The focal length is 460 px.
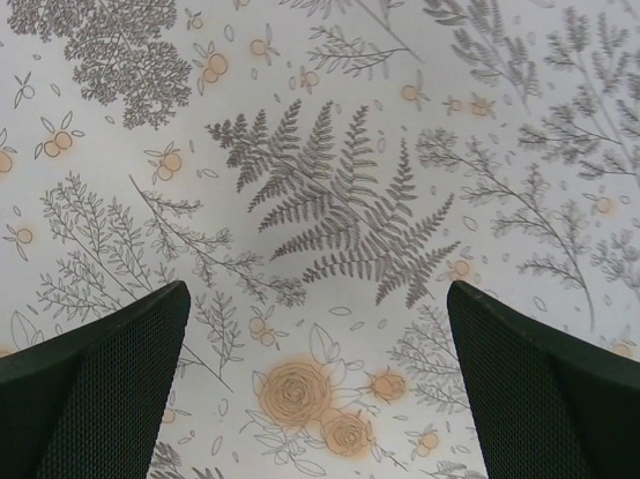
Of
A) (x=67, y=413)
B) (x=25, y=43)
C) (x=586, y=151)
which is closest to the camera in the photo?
(x=67, y=413)

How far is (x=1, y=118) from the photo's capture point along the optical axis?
0.808 ft

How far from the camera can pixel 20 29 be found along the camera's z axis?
0.792 feet

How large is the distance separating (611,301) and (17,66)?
0.370 meters

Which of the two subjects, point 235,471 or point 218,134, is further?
point 235,471

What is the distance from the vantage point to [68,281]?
0.849 feet

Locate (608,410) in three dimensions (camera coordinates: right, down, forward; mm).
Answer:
(42, 25, 66)

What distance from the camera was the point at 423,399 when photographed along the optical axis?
0.277 m

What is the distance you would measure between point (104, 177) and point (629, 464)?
10.22 inches

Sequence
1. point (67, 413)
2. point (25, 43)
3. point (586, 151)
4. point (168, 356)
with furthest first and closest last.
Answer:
point (586, 151)
point (25, 43)
point (168, 356)
point (67, 413)

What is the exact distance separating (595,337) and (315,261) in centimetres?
18.0

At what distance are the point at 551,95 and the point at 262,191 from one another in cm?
17.6

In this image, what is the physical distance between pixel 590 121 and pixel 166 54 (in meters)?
0.246

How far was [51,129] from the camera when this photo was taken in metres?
0.248

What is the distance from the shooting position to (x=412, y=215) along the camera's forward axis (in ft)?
0.865

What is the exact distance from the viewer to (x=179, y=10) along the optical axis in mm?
244

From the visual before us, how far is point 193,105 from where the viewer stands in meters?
0.250

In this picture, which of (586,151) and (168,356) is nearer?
(168,356)

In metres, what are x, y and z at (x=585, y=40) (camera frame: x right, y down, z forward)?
(0.153, -0.114, 0.256)

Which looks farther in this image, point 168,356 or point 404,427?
point 404,427

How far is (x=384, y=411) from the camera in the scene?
0.277 meters

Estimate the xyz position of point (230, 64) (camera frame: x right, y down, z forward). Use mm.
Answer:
(-49, -97, 249)

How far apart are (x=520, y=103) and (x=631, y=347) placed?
167 millimetres
